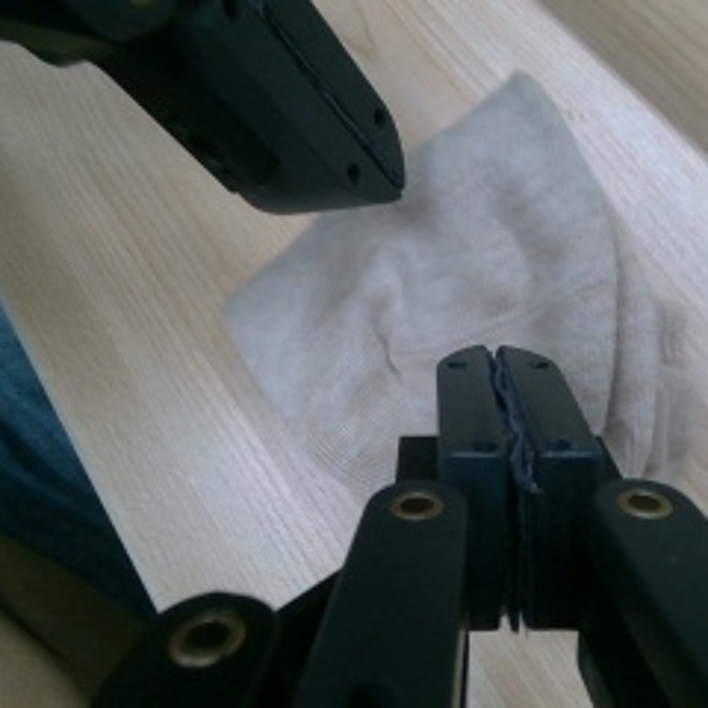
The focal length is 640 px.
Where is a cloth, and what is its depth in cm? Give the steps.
Location: (464, 281)
Opposite edges: (314, 462), (633, 237)
Size in the image = √((633 - 314)² + (462 - 237)²) = 390 px
Physical size ≈ 9.2 cm
Depth = focal length × physical size / size in the image = 640 × 9.2 / 390 = 15.1 cm
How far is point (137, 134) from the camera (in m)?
0.187
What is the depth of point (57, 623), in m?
0.204
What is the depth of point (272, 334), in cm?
15.9
